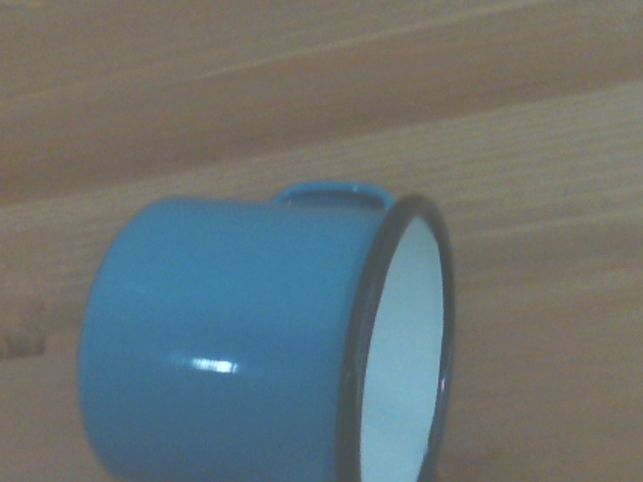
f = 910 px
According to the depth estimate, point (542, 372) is 11 inches from the camera.
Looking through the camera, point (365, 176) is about 12 inches away.
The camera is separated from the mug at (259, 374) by 8 inches.
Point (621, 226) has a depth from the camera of 11 inches.
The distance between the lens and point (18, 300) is 13 inches.
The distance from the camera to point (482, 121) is 12 inches.
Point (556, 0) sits 12 inches from the camera.
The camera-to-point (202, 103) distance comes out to 13 inches.
